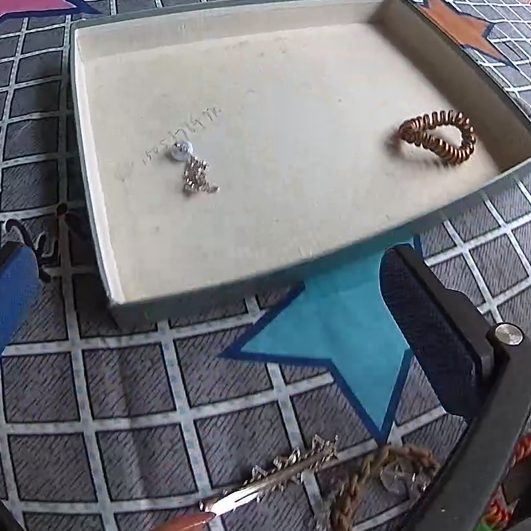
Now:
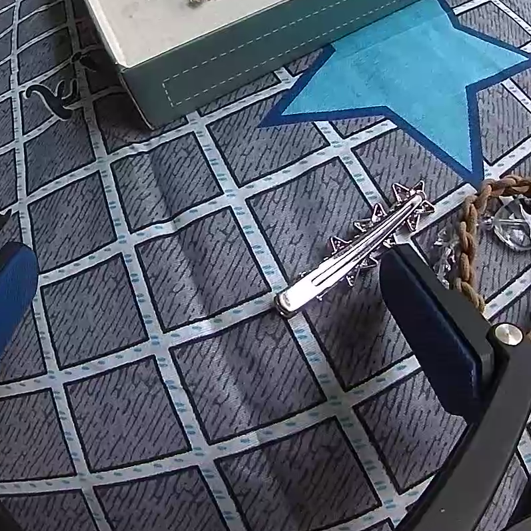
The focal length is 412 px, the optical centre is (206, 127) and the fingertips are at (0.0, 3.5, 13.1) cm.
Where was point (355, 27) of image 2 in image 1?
[329, 268]
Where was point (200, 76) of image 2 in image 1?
[176, 303]
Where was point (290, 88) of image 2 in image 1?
[255, 322]
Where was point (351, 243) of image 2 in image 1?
[267, 475]
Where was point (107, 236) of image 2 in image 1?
[72, 413]
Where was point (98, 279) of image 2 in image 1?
[60, 445]
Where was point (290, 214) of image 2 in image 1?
[226, 439]
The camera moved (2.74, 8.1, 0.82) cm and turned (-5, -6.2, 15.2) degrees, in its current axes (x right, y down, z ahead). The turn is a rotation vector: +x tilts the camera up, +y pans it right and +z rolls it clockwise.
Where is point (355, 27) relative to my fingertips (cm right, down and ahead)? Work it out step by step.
Same point in image 1: (329, 268)
Lens distortion: too large to triangulate
Estimated depth: about 17.9 cm
Right of the camera: about 6.9 cm
Down from the camera: about -4.6 cm
Offset = (right, down, depth) - fingertips = (6.9, -4.6, 17.9) - (0.0, 3.5, 13.1) = (6.9, -8.1, 4.8) cm
Is that point where the fingertips would close? no
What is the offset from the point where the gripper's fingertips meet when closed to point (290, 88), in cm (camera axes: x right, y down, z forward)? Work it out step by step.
Same point in image 1: (255, 322)
Lens distortion: too large to triangulate
Estimated depth: about 17.0 cm
Right of the camera = (x - centre x) * depth / focal length = (290 - 206) * 17.0 / 412 = 3.5 cm
Down from the camera = (y - centre y) * depth / focal length = (88 - 127) * 17.0 / 412 = -1.6 cm
Offset = (right, down, depth) - fingertips = (3.5, -1.6, 17.0) - (0.0, 3.5, 13.1) = (3.5, -5.1, 3.9) cm
Is that point where the fingertips would close? no
